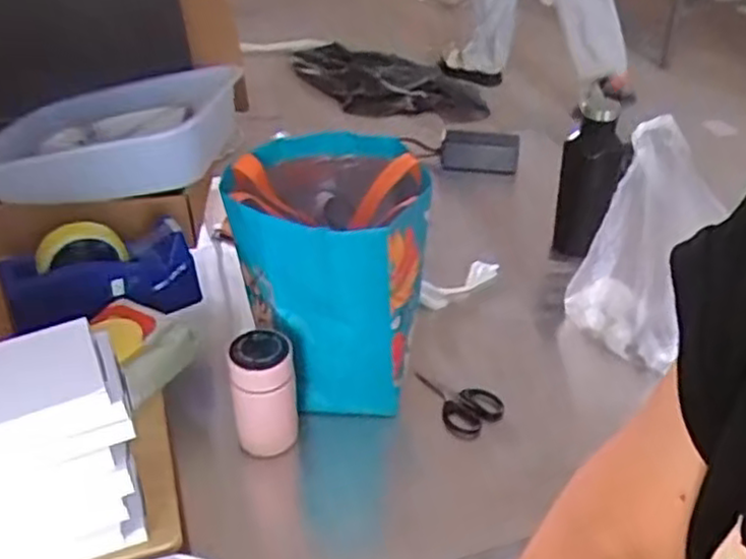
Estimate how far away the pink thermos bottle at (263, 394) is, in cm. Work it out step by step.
Edge pixels: (257, 329), (269, 457)
Actual size ~ 13.0 cm
Size in pixels = sqrt((269 - 257)**2 + (457 - 329)**2) = 129 px
Focal length ~ 740 px
Distance = focal length * actual size / size in pixels = 740 * 13.0 / 129 = 74.6 cm
